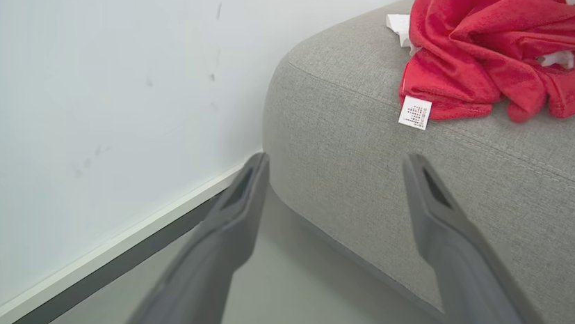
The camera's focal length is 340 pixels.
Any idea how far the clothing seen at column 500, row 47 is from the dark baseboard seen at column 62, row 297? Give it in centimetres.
62.7

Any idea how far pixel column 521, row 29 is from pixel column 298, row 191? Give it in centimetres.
31.7

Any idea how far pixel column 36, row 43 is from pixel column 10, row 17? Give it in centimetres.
3.1

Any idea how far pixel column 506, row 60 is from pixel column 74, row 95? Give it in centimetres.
46.0

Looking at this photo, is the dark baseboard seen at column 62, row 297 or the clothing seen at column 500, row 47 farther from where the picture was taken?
dark baseboard

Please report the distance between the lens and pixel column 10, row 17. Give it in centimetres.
34.6

